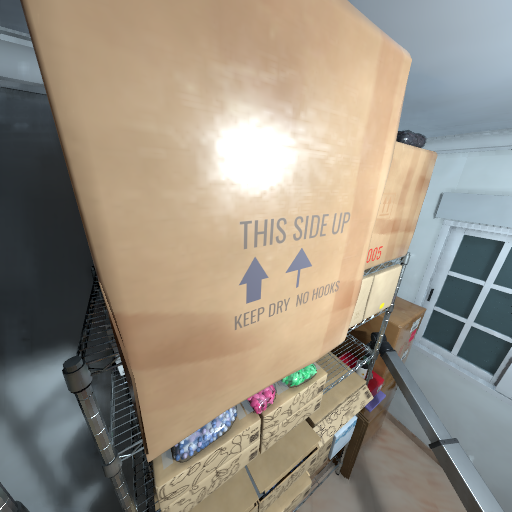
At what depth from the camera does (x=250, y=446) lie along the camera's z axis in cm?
67.3

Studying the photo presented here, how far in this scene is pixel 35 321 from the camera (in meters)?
0.714

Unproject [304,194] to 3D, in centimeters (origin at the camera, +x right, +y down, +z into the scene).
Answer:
(5.6, -7.1, 23.4)

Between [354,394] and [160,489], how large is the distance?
979 millimetres

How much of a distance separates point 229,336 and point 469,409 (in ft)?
7.449

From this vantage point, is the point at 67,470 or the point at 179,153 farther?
the point at 67,470

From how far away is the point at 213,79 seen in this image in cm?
15.1

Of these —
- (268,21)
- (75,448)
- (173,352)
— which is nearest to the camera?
(268,21)

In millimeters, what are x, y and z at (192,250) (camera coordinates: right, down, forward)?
(-58, -5, 185)

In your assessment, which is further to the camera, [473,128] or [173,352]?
[473,128]

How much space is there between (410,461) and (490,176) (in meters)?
2.286

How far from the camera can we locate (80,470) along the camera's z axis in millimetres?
991

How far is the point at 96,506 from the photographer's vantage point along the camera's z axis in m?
1.112

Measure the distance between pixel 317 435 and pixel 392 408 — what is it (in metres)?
1.673

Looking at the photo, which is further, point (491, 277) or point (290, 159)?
point (491, 277)

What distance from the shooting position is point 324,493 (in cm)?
153.9

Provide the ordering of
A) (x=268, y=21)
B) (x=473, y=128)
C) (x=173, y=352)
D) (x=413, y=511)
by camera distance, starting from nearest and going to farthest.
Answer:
(x=268, y=21) < (x=173, y=352) < (x=473, y=128) < (x=413, y=511)

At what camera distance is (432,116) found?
0.938 m

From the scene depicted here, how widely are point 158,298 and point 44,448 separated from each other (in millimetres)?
1322

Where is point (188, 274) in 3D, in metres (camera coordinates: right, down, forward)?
(-0.063, 0.017, 0.190)

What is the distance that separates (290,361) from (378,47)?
1.385 feet

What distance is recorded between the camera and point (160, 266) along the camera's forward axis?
174 millimetres

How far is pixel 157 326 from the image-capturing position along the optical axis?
19.1 cm
